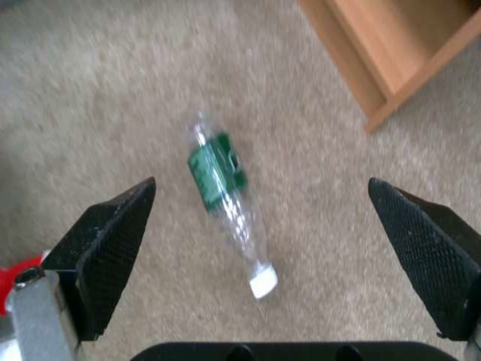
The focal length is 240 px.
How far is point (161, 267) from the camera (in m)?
0.298
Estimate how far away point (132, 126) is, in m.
0.327
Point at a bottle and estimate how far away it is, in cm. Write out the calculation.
Pixel: (214, 164)
Edge pixels: (209, 213), (251, 197)
Size in pixels = sqrt((251 - 209)^2 + (213 - 197)^2) = 45 px
Real size ≈ 4.9 cm
Depth = focal length * real size / size in pixels = 240 * 4.9 / 45 = 26.1 cm
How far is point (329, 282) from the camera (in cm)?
32.0
